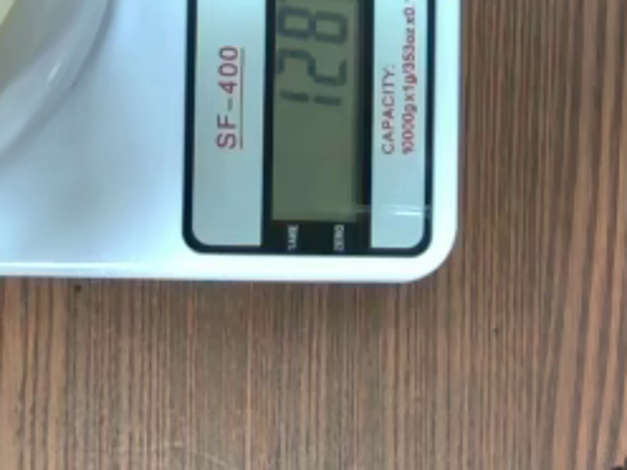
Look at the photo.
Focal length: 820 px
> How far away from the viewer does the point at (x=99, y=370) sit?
Around 0.196 m.
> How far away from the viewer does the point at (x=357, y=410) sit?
Around 0.202 m.
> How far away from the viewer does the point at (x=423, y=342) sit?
Around 0.204 m.
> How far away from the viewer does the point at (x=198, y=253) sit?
Around 0.176 m.
